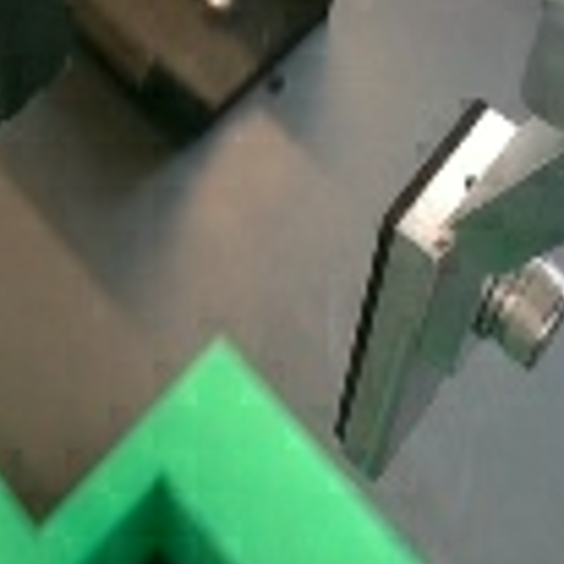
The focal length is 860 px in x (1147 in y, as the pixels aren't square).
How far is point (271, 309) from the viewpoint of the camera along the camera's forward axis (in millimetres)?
241

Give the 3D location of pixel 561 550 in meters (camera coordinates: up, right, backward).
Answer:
(-0.050, 0.068, -0.220)

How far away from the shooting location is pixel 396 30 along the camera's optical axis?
0.301 metres

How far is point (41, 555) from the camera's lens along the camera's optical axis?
16.8 centimetres

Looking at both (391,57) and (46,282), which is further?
(391,57)

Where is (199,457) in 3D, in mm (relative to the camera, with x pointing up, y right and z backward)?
(-29, -18, -184)

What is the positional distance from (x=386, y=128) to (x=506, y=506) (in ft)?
0.324

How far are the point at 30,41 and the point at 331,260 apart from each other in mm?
109

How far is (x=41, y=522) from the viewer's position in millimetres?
202

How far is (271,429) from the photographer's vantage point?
189mm

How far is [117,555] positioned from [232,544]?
0.028 metres

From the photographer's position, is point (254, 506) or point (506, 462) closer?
point (254, 506)

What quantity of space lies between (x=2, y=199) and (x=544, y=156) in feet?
0.584

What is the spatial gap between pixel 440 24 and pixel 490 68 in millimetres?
20

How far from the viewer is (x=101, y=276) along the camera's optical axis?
0.239 meters

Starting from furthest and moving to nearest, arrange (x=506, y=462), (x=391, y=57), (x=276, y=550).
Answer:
(x=391, y=57)
(x=506, y=462)
(x=276, y=550)

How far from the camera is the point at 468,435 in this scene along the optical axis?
0.231 meters

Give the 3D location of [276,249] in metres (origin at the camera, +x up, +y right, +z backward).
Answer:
(0.007, -0.002, -0.252)

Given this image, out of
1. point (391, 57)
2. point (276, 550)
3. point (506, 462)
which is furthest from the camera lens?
point (391, 57)

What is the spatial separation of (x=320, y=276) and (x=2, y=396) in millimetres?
93

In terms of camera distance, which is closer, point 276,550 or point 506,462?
point 276,550

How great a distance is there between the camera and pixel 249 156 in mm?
267

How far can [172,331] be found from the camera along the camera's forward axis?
0.767 ft
